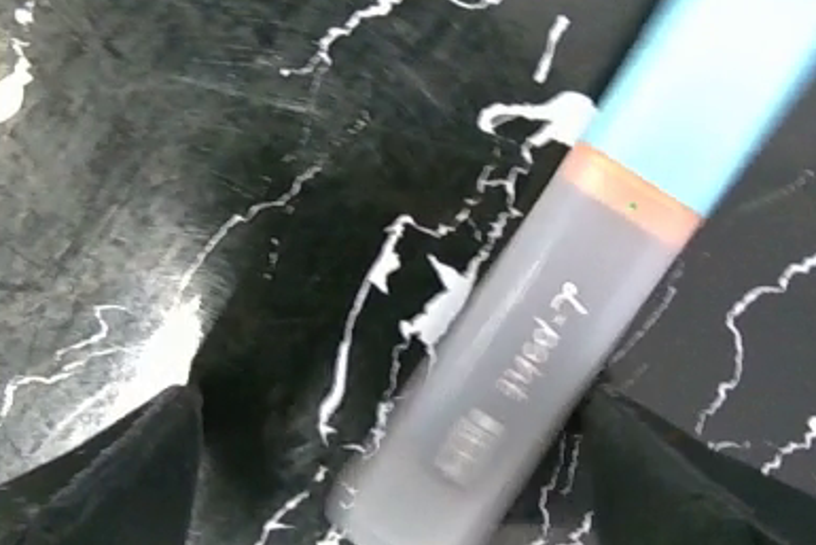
Measured against the claw, the blue-capped marker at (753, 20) lies right.
Moving straight along its axis, the tool tip reaches the level of the blue-capped marker after 3 centimeters.
